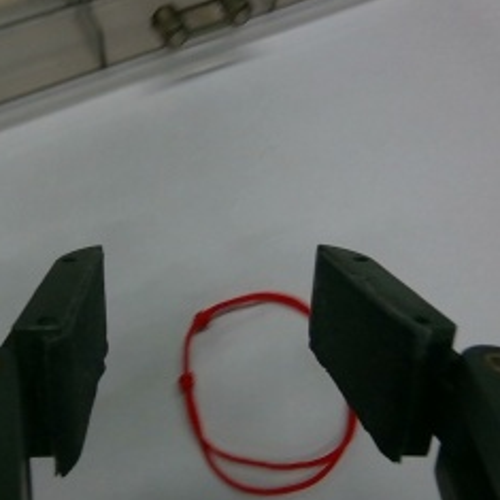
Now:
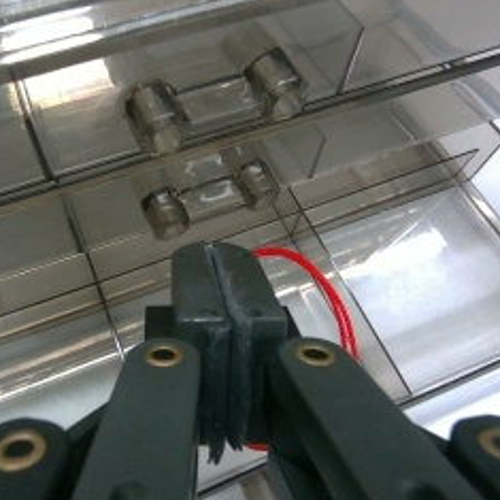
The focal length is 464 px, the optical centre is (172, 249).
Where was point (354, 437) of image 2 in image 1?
on the gripper
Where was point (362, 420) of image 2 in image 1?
on the gripper
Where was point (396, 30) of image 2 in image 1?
out of view
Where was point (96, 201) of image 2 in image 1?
out of view
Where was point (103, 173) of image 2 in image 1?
out of view
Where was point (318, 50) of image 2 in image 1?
out of view
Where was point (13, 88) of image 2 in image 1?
out of view
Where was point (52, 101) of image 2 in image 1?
out of view
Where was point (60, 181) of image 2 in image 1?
out of view
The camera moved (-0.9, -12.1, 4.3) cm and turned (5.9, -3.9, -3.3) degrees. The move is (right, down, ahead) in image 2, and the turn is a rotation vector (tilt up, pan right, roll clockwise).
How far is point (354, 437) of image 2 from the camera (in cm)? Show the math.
Match in image 1: it moves with the camera, so can't triangulate
Depth by eye ~ 5.4 cm
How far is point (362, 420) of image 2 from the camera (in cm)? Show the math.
Match in image 1: it moves with the camera, so can't triangulate
Depth by eye ~ 5.7 cm
